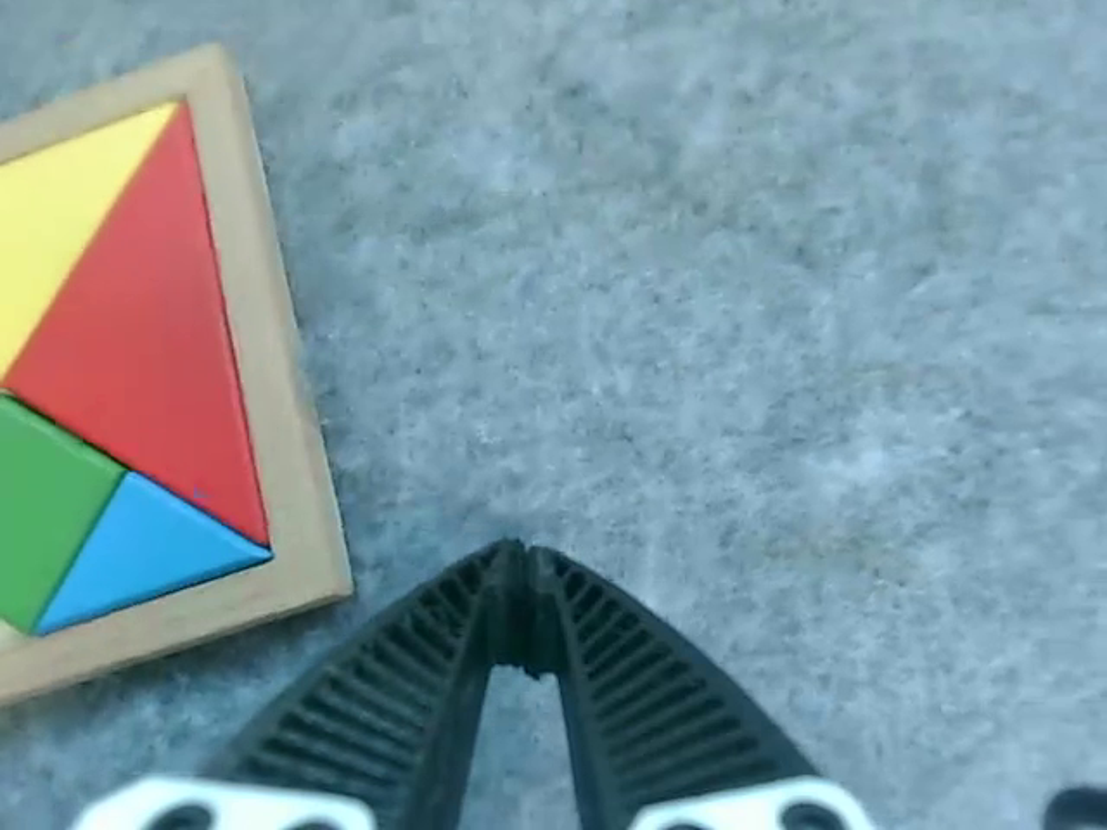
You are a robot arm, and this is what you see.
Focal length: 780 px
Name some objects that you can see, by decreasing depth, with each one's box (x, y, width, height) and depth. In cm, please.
yellow triangle block: [0, 104, 176, 278], 16.6 cm
red triangle block: [3, 104, 265, 441], 15.4 cm
green block: [0, 394, 125, 239], 15.0 cm
wooden tangram puzzle: [0, 47, 351, 655], 14.7 cm
blue triangle block: [35, 472, 237, 163], 14.5 cm

